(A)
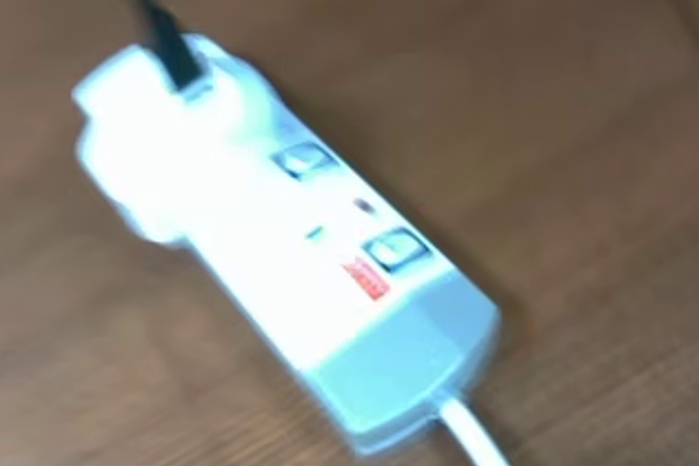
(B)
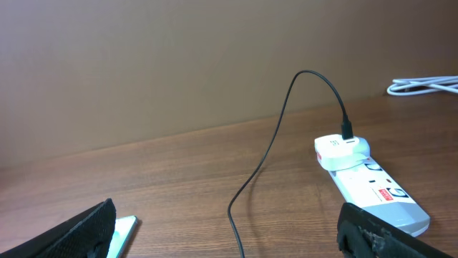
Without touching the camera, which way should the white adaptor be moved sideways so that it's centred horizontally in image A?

right

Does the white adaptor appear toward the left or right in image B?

right

